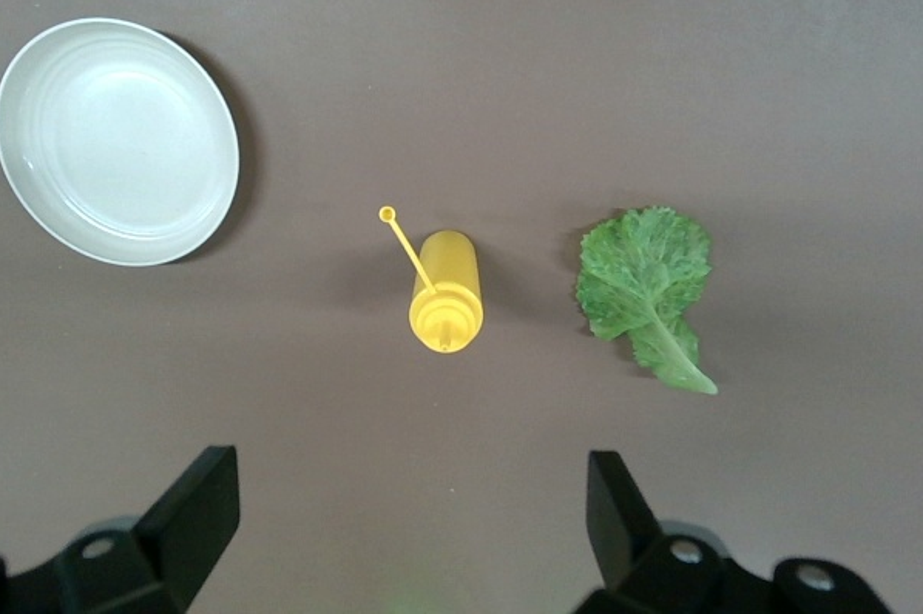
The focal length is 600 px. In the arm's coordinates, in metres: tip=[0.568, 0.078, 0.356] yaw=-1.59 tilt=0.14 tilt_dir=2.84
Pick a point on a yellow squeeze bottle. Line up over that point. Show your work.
Yellow squeeze bottle: pixel (445, 298)
Where the gripper would land: (456, 213)
Error right in the picture ≈ -0.003 m
Error up in the picture ≈ -0.026 m
Picture right, in the arm's axes = (cos(yaw), sin(yaw)) = (cos(-1.59), sin(-1.59)) = (-0.019, -1.000)
Picture up, in the arm's axes = (-sin(yaw), cos(yaw)) = (1.000, -0.019)
Move = error right × picture right + error up × picture up = -0.003 × (-0.019, -1.000) + (-0.026) × (1.000, -0.019) = (-0.026, 0.003) m
New position = tip + move = (0.568, 0.078) + (-0.026, 0.003) = (0.542, 0.081) m
Distance to move = √((-0.026)² + 0.003²) = 0.026 m
Lined up already (within 0.02 m)? 0.026 ≥ 0.02, so no
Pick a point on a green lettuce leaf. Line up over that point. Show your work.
Green lettuce leaf: pixel (647, 283)
Where the gripper would land: (456, 213)
Error right in the picture ≈ 0.160 m
Error up in the picture ≈ -0.056 m
Picture right, in the arm's axes = (cos(yaw), sin(yaw)) = (cos(-1.59), sin(-1.59)) = (-0.019, -1.000)
Picture up, in the arm's axes = (-sin(yaw), cos(yaw)) = (1.000, -0.019)
Move = error right × picture right + error up × picture up = 0.160 × (-0.019, -1.000) + (-0.056) × (1.000, -0.019) = (-0.059, -0.159) m
New position = tip + move = (0.568, 0.078) + (-0.059, -0.159) = (0.509, -0.081) m
Distance to move = √((-0.059)² + (-0.159)²) = 0.170 m
Lined up already (within 0.02 m)? 0.170 ≥ 0.02, so no
